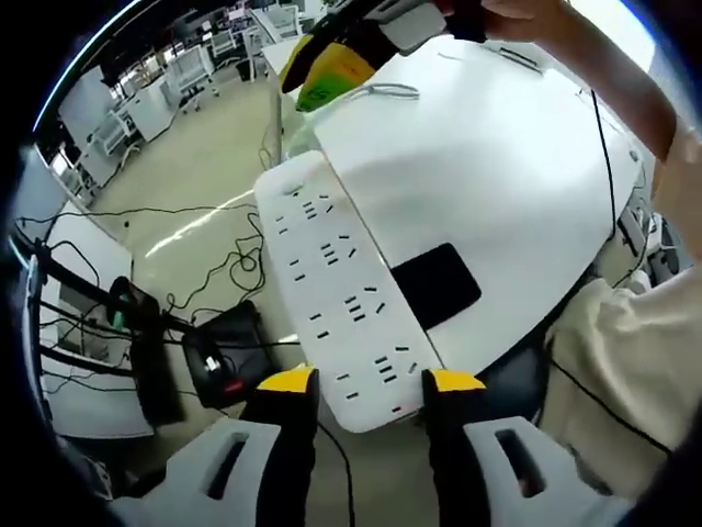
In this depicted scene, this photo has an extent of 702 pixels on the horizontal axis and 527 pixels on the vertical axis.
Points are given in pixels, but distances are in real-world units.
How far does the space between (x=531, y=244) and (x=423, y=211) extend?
4.35 inches

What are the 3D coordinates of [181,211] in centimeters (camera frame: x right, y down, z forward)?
(-123.9, -34.2, 112.8)

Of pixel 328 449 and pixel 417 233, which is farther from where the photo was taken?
pixel 328 449

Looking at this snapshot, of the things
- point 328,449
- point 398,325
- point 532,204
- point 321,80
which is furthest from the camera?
point 328,449

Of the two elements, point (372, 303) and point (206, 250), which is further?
point (206, 250)

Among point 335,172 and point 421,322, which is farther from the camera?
point 335,172

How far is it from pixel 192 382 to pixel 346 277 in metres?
1.14

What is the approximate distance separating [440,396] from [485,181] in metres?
0.21

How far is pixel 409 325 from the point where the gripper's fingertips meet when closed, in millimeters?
32

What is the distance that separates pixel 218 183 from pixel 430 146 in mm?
1475

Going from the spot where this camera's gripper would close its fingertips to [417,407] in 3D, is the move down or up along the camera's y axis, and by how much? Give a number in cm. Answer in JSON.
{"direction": "down", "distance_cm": 3.5}

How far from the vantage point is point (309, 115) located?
0.25 m

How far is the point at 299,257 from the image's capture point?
0.515ft

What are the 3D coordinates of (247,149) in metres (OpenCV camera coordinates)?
(-0.860, -0.804, 1.335)

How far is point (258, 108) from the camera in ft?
5.36

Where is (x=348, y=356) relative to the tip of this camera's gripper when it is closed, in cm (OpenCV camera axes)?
(-0.9, 0.6, 0.6)

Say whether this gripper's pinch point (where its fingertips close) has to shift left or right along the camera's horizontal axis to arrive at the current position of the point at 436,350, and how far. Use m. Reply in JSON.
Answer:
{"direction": "right", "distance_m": 0.049}

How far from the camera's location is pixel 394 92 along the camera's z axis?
27.8cm

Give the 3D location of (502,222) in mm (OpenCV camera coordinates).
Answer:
(126, -38, 186)

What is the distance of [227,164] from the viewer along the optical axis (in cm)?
128.5

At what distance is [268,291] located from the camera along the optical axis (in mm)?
923

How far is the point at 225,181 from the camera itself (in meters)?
1.21

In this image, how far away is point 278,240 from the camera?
164mm

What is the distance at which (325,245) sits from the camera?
159 millimetres

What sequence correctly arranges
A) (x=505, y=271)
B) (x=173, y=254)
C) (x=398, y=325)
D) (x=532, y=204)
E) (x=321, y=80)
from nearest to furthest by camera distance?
(x=321, y=80), (x=398, y=325), (x=505, y=271), (x=532, y=204), (x=173, y=254)

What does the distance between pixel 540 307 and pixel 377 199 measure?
0.17 metres

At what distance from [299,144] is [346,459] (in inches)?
39.10
